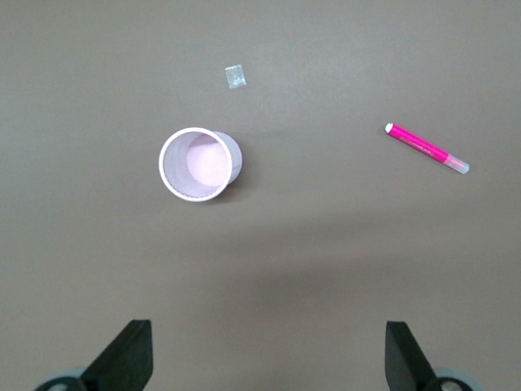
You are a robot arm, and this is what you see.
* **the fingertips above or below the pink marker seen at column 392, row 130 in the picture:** Below.
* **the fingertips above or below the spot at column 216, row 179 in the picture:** Below.
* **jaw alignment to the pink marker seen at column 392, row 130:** Right 14.7 centimetres and up 9.8 centimetres.
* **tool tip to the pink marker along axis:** 40.7 centimetres.
